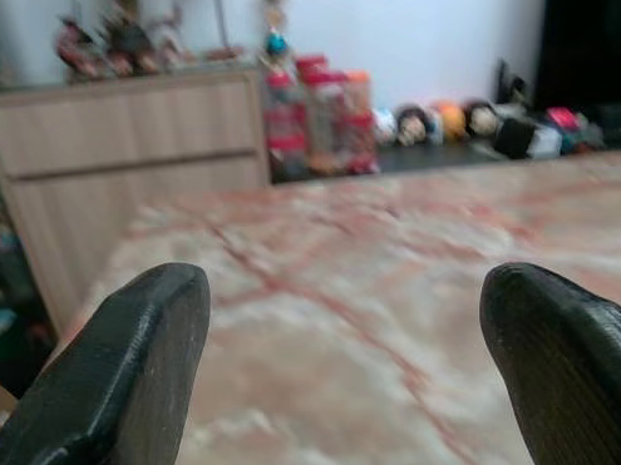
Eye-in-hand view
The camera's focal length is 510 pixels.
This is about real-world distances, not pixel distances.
the spot at (552, 132) to the spot at (99, 389) straight line ... 152.9 cm
distance from camera to the spot at (552, 132) ... 139.6 cm
the spot at (447, 355) ↔ the spot at (20, 188) distance ... 103.9 cm
farther from camera (the spot at (408, 191) vs the spot at (126, 64)) ... the spot at (126, 64)
